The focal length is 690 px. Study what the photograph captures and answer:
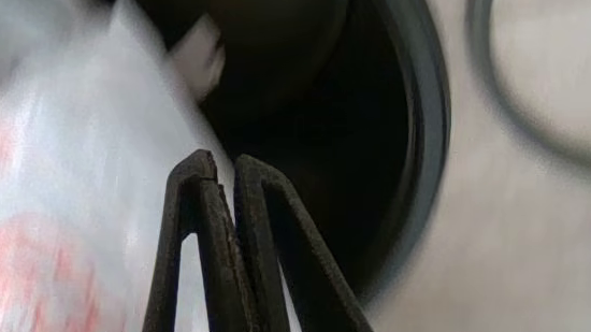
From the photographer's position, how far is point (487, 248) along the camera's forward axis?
1.857 feet

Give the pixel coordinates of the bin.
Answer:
[411,83]

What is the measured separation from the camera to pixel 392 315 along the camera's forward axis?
23.61 inches

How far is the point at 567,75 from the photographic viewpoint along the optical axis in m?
0.500

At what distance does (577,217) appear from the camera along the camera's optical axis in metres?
0.551

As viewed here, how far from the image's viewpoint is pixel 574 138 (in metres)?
0.521

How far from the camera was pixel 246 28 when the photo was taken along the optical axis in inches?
18.99

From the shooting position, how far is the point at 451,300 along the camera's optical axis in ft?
1.939

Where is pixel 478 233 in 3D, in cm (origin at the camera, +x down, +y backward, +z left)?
(5.4, -56.1, -14.1)

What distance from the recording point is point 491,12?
18.96 inches
